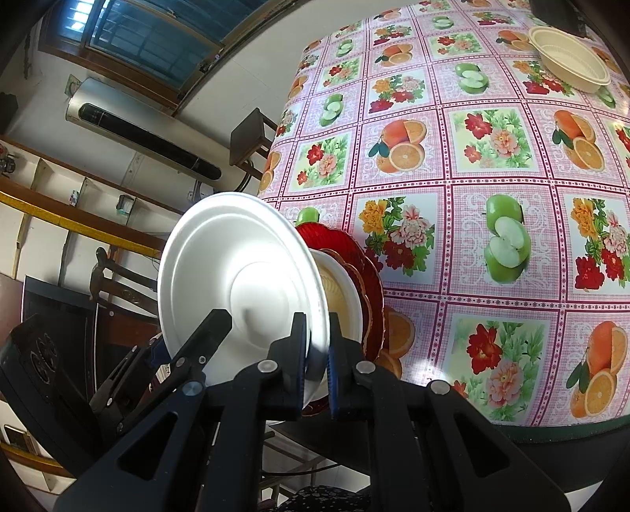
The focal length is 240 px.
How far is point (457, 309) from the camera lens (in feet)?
0.61

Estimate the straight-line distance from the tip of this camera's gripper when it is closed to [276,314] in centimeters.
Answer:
3.7

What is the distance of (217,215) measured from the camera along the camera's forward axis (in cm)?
13.1

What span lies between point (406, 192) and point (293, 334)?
8.47 inches

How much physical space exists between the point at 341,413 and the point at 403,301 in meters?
0.17

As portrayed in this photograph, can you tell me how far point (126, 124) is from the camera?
1105 mm

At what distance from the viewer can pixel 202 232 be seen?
142 mm

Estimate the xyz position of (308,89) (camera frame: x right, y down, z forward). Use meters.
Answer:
(-0.007, -0.357, 0.420)

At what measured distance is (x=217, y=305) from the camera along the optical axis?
0.17m

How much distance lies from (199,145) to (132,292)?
4.354 feet

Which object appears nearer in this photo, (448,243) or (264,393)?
(264,393)

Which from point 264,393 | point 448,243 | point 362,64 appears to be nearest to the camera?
point 264,393

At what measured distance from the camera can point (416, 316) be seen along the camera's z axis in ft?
0.68

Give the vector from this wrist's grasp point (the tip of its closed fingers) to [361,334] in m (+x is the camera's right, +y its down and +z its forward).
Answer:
(0.036, 0.020, 0.047)

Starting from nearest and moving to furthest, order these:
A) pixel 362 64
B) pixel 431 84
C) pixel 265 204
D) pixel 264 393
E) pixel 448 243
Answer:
pixel 264 393 → pixel 265 204 → pixel 448 243 → pixel 431 84 → pixel 362 64

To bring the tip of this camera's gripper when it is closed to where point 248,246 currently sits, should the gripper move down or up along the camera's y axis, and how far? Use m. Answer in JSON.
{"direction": "up", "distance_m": 0.045}

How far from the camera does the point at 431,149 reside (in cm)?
23.7

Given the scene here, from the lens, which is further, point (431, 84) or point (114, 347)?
point (114, 347)

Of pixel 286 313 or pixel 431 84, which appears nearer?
pixel 286 313

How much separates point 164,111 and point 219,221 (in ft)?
6.76

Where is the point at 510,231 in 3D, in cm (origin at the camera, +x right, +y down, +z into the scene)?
(18.2, -2.6, 16.7)

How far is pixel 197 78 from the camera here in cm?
123.8

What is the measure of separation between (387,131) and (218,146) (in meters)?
1.85

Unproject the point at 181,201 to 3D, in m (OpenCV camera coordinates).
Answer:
(-1.169, -0.520, 1.904)

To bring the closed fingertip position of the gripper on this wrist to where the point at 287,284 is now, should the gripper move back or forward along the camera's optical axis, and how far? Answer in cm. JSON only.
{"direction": "forward", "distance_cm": 2.4}

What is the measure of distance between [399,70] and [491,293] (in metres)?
0.37

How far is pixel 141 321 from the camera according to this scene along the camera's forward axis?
88.9 cm
